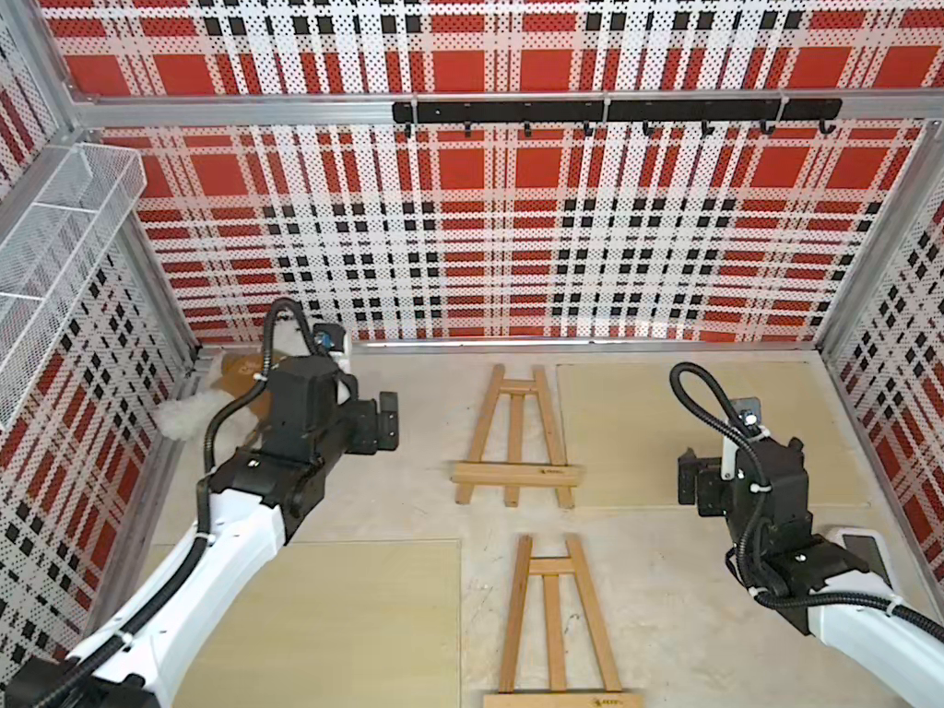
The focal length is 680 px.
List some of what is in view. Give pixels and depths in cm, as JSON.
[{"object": "black hook rail", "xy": [647, 111], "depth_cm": 90.1}]
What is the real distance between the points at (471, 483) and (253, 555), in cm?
53.0
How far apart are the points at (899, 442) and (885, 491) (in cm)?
8.2
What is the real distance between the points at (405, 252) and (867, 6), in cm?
71.6
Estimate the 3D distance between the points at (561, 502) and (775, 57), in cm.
67.4
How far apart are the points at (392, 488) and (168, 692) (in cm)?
60.2
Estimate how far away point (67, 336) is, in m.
0.931
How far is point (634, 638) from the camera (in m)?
0.897
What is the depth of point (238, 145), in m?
0.970
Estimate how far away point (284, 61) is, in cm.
88.1
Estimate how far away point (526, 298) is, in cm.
123.4
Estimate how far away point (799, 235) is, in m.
1.111
